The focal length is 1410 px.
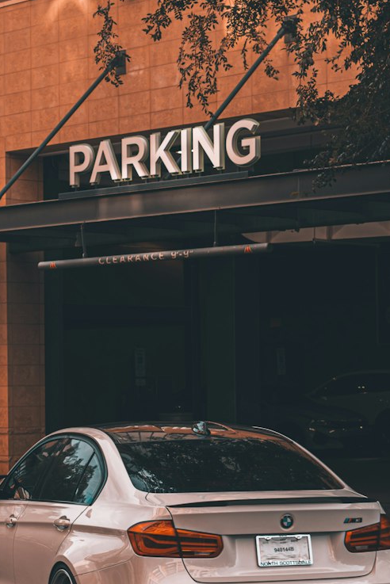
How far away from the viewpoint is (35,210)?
66.2 feet

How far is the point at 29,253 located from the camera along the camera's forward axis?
2350cm

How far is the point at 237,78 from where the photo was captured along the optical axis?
20.9 m

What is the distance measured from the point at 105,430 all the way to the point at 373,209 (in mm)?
9576

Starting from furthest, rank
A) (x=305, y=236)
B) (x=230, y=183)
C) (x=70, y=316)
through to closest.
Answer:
(x=70, y=316)
(x=305, y=236)
(x=230, y=183)

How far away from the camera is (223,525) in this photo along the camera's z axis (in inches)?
293

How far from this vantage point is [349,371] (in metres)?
36.5

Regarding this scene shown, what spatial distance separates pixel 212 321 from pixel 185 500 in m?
19.1

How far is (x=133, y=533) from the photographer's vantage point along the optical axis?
744cm

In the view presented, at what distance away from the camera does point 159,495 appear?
7.62 meters

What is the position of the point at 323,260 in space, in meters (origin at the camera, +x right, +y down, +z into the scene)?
(3.26, -0.80, 35.88)

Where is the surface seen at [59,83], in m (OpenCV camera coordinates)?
(-2.22, -3.41, 23.28)

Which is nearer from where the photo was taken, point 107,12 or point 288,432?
point 107,12

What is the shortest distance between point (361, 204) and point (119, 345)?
1145cm

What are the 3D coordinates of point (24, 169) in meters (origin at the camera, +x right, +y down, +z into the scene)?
(-2.66, -1.90, 22.09)

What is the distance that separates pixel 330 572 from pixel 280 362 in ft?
95.7

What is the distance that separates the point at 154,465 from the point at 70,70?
52.0 ft

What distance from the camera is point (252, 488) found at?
7882mm

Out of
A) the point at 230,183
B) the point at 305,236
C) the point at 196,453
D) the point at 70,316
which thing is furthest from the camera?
the point at 70,316

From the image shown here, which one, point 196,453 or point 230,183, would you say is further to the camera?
point 230,183

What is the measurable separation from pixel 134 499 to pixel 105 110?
1551 cm

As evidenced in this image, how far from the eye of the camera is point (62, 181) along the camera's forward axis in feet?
80.9

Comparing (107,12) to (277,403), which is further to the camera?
(277,403)
